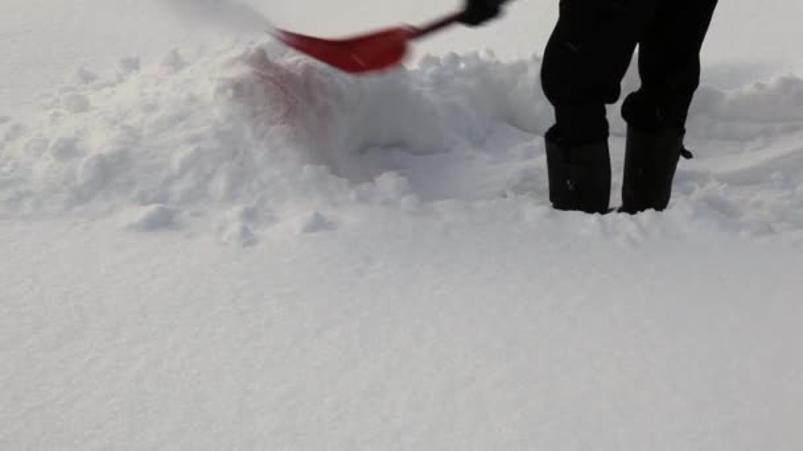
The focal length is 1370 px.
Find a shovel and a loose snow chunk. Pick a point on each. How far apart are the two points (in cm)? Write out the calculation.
Shovel: pixel (363, 46), depth ≈ 418.8 cm
Loose snow chunk: pixel (151, 218), depth ≈ 414.6 cm
Difference in the image plane ≈ 83.1 cm
Depth difference = 418.8 - 414.6 = 4.2 cm
Distance = √(difference in the image plane² + depth difference²) = √(83.1² + 4.2²) = 83.2 cm
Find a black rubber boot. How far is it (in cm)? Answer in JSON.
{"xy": [650, 169], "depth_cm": 437.3}
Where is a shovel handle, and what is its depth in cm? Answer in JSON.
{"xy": [436, 25], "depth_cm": 396.1}
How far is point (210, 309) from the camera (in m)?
3.744
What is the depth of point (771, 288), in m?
3.843
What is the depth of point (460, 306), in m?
3.752
